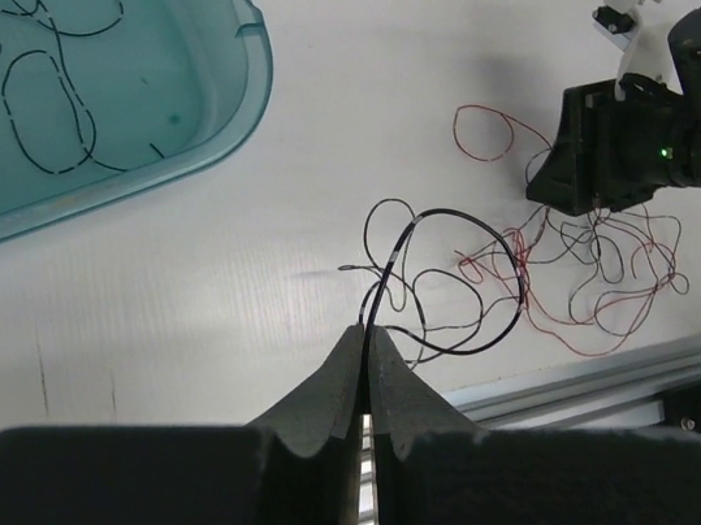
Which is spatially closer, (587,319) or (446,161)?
(446,161)

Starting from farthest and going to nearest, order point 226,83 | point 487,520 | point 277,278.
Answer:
point 277,278, point 226,83, point 487,520

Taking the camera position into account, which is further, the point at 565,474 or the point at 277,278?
the point at 277,278

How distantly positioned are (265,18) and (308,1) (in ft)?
0.137

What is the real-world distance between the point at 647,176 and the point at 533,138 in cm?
14.9

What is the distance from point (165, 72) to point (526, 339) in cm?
38.0

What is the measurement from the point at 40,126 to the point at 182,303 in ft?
0.506

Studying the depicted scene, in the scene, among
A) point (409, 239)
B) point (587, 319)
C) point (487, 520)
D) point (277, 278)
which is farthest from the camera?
point (587, 319)

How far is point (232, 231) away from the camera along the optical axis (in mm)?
393

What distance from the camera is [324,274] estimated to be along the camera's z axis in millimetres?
414

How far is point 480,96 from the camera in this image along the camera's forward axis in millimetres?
479

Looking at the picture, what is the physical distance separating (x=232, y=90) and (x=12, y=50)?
0.496ft

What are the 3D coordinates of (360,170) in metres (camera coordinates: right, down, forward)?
(0.007, -0.077, 0.433)

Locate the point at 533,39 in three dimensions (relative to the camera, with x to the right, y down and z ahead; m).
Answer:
(0.182, -0.223, 0.507)

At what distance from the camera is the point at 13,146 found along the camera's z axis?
35.1 centimetres

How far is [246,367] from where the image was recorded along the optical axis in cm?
38.9

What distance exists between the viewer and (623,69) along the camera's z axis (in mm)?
355

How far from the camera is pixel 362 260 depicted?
1.397ft

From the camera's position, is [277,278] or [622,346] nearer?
[277,278]

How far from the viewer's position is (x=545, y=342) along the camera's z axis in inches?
18.76

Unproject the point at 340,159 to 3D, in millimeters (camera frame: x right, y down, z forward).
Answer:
(-11, -85, 427)

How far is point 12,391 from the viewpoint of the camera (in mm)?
337

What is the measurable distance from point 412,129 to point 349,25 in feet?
0.339
